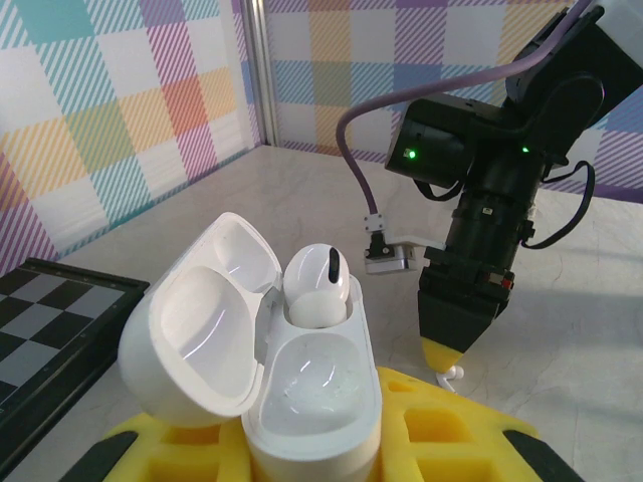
Tell me the distance from the viewpoint to the white charging case at pixel (313, 407).
[A] 6.1 centimetres [B] 2.8 centimetres
Answer: A
In this picture, how far from the camera is the point at (59, 395)?
[A] 33.1 centimetres [B] 47.6 centimetres [C] 98.7 centimetres [D] 68.6 centimetres
Answer: A
Which is the closer of the two, the point at (82, 282) or the point at (295, 235)?
[A] the point at (82, 282) [B] the point at (295, 235)
Answer: A
Which is closest to the camera between the point at (450, 367) and the point at (519, 38)?
[A] the point at (519, 38) [B] the point at (450, 367)
Answer: B
